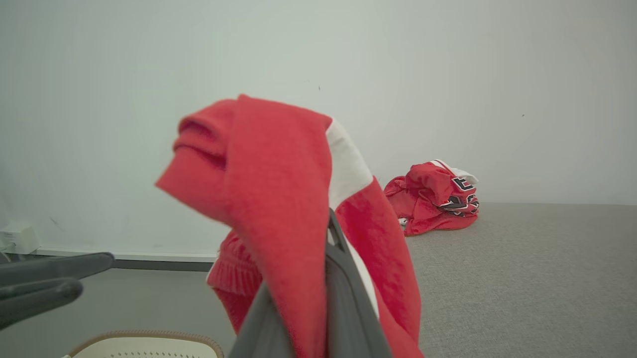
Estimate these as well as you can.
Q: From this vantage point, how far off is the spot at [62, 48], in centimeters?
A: Roughly 57.5 centimeters from the viewpoint.
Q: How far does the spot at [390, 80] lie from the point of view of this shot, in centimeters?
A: It's roughly 60.9 centimeters from the lens.
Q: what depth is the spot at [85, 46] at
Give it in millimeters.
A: It's 575 millimeters away.
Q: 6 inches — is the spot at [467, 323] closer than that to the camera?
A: no
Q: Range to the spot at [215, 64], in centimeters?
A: Close to 59.5 centimeters.
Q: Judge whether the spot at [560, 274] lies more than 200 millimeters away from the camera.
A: yes
